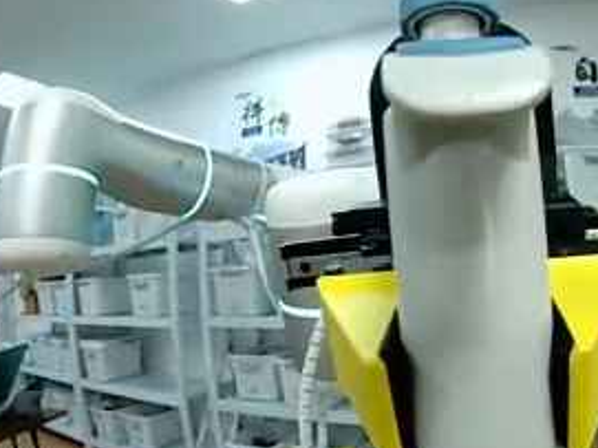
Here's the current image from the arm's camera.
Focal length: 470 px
Along the camera's viewing axis, the surface at (x=303, y=100) is 2.82 meters out.
Depth comparison of the surface at (x=188, y=272) and the surface at (x=228, y=294): the farther is the surface at (x=188, y=272).
Relative to the camera, the surface at (x=351, y=442) sits at a depth of 2.00 meters.
Of the two, the surface at (x=193, y=129) and the surface at (x=296, y=142), the farther is the surface at (x=193, y=129).
From where the picture was taken, the surface at (x=230, y=60) is about 3.20 meters away.
The vector from the surface at (x=188, y=272) to the surface at (x=303, y=100) has a length of 1.25 meters.
